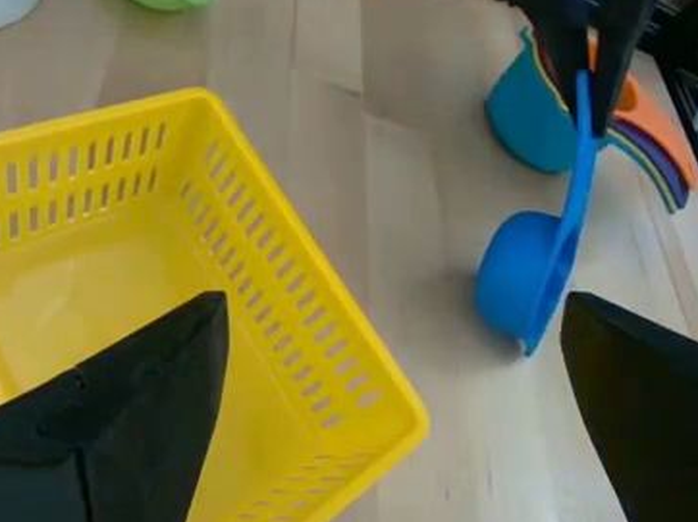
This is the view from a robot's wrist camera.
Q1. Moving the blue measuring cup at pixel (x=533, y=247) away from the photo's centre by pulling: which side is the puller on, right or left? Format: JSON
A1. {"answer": "right"}

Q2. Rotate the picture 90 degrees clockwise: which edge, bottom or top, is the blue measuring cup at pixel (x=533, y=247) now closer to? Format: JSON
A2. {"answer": "bottom"}

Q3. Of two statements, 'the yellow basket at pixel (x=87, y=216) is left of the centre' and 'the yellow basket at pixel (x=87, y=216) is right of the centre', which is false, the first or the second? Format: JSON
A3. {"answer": "the second"}

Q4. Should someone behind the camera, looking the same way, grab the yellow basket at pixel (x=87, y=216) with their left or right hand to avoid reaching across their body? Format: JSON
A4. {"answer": "left"}

